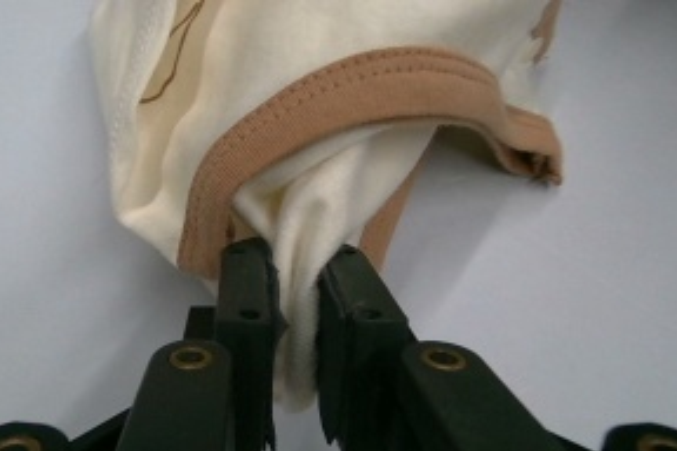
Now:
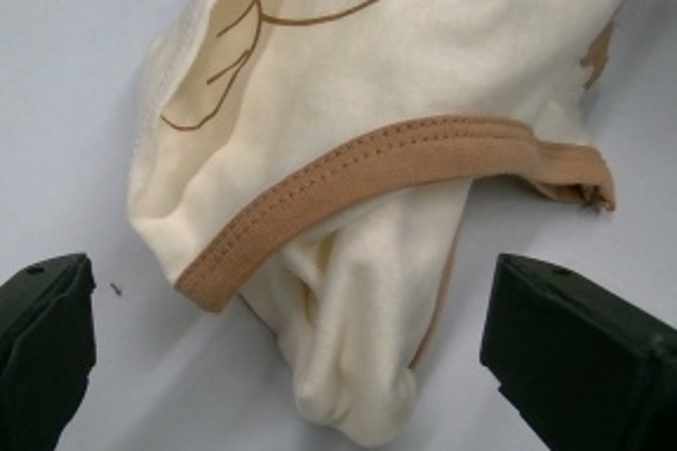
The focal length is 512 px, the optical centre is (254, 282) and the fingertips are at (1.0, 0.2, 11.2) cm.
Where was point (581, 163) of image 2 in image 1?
[536, 130]
